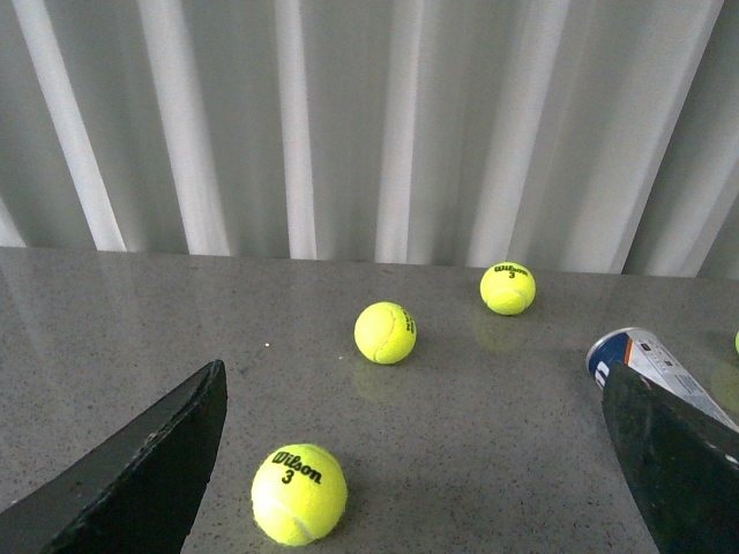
Q1. nearest to the jaws — the ball at (298, 493) or the can at (647, 361)?
A1. the ball

